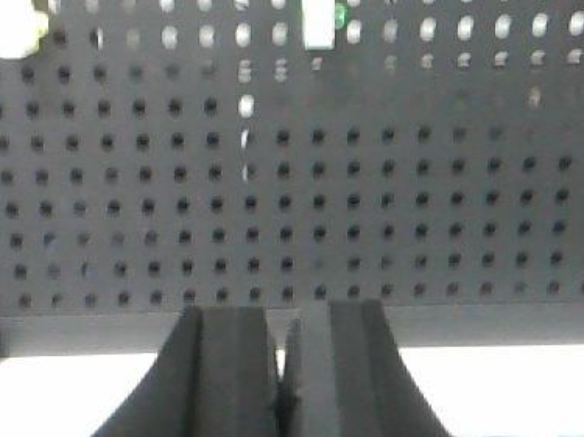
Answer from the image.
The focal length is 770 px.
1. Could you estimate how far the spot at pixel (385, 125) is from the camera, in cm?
About 34.2 centimeters
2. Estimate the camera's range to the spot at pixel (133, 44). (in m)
About 0.327 meters
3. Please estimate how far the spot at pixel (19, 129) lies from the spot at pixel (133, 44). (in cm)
About 6.6 centimeters
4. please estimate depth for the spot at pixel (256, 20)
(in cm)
About 32.3 centimeters
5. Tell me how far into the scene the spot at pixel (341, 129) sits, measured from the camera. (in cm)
About 34.2 centimeters
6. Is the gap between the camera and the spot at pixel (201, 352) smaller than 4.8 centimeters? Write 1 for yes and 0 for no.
0
